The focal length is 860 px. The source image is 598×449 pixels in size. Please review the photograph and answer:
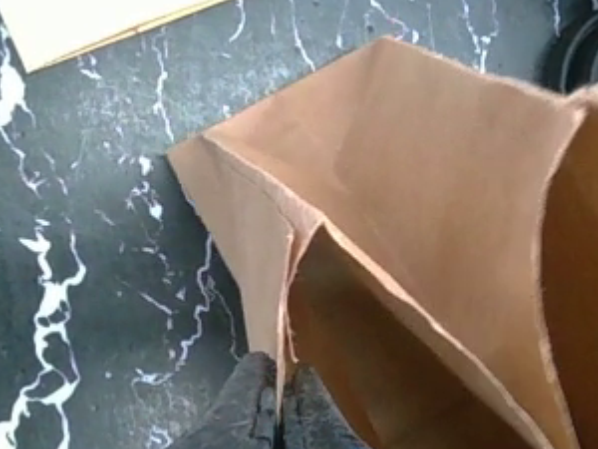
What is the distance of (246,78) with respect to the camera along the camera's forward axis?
0.420 m

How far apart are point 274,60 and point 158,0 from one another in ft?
0.201

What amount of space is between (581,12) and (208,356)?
0.263 m

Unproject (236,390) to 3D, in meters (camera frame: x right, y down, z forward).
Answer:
(-0.009, 0.024, 0.122)

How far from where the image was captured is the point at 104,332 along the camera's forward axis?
0.410 meters

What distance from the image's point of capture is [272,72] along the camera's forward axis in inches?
16.64

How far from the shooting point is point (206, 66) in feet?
1.364

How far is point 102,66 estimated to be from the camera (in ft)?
1.329

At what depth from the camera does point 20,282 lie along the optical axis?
0.400m

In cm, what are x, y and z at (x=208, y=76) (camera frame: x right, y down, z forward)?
(-4.3, -7.0, 41.6)

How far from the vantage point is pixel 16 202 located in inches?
15.69

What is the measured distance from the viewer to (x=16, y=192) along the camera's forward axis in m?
0.398

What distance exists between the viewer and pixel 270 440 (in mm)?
106

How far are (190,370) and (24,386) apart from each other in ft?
0.257

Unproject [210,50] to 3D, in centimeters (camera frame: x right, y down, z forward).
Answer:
(-4.2, -8.2, 41.6)
